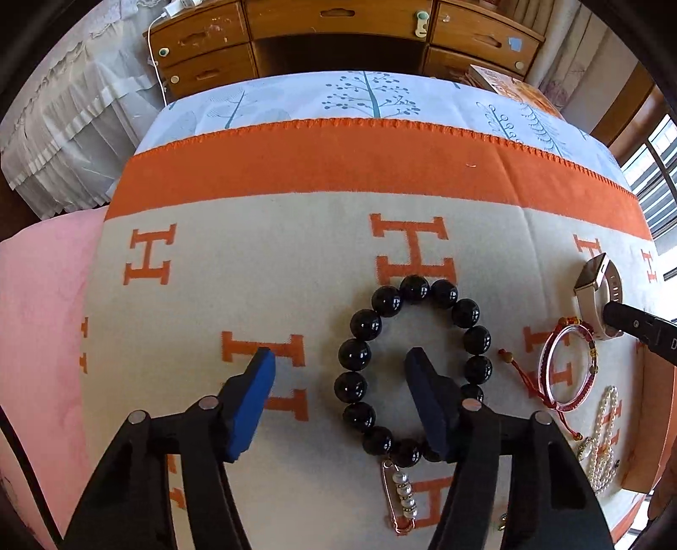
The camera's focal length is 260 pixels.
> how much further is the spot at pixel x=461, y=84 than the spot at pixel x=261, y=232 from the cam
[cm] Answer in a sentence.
Subtracting the depth of the spot at pixel x=261, y=232 from that of the spot at pixel x=461, y=84 gives 5.6 cm.
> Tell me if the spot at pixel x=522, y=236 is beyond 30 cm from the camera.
no
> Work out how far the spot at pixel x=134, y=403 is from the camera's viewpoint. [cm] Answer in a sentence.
Relative to the camera, the spot at pixel x=134, y=403 sits at a depth of 11.6 cm.
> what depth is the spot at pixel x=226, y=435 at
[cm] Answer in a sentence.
The camera is separated from the spot at pixel x=226, y=435 by 6.4 cm.
